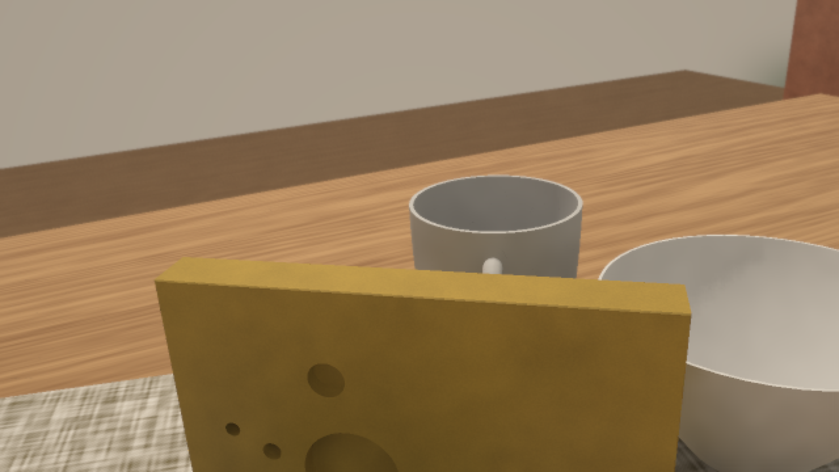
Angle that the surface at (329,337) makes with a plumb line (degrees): 0°
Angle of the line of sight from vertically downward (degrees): 68°
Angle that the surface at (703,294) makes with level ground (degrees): 62°
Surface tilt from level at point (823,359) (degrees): 56°
